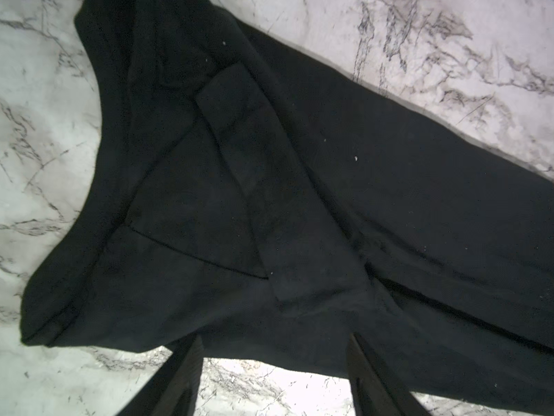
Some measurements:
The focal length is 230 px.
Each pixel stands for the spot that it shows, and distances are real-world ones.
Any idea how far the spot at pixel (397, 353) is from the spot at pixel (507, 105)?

I get 0.241 metres.

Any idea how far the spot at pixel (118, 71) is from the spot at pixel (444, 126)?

I get 0.265 metres.

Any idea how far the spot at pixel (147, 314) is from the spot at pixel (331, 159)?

I get 0.183 metres.

